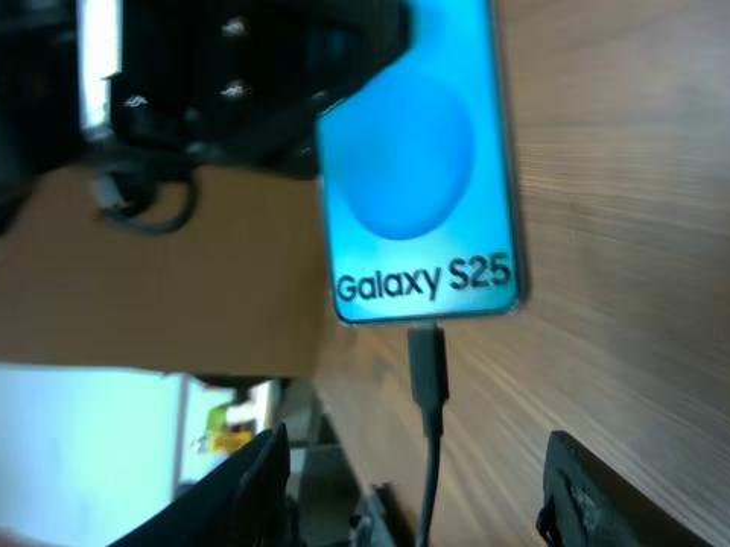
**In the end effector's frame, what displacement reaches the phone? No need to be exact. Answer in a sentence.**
Expressed in the hand's own frame, the displacement to the phone is 0.00 meters to the left, 0.05 meters up and 0.08 meters forward.

